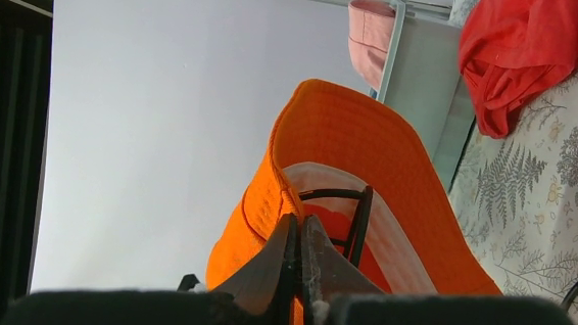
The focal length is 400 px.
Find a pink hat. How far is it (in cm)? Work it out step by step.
Position in the image: (371, 15)
Endpoints: (364, 77), (373, 0)
Size in pixels = √((373 − 364)² + (77 − 0)²) = 78 px
Real size ≈ 10.5 cm
Depth = focal length × real size / size in pixels = 400 × 10.5 / 78 = 53.8 cm
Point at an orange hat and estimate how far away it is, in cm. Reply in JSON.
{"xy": [334, 138], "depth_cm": 20.8}
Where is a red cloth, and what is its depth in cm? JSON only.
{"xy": [538, 25], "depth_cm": 35.5}
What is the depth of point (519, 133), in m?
0.43
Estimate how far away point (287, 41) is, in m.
0.95
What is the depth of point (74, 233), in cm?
108.2
